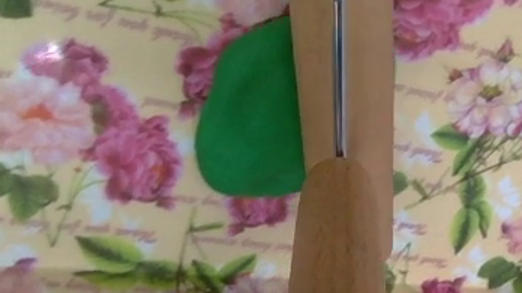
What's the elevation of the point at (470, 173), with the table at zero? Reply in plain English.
It's 0.0 inches up.
